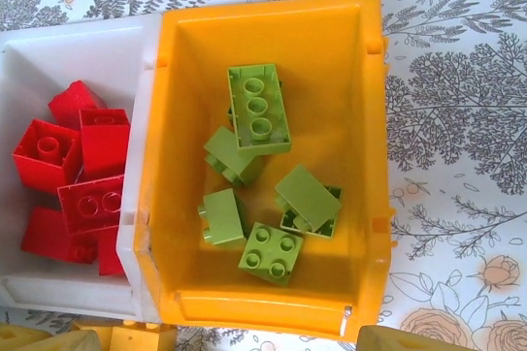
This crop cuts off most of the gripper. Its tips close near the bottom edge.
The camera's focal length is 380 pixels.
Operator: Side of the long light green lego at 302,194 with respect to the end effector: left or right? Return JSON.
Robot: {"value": "right"}
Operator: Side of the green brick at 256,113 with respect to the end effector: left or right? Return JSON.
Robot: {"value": "right"}
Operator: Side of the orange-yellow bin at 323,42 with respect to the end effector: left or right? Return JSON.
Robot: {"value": "right"}
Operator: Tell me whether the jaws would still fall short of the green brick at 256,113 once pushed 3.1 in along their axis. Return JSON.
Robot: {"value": true}
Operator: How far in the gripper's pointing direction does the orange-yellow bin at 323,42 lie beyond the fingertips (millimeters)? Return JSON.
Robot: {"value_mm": 165}
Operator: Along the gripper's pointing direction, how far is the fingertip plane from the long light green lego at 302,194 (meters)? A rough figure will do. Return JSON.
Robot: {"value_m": 0.11}
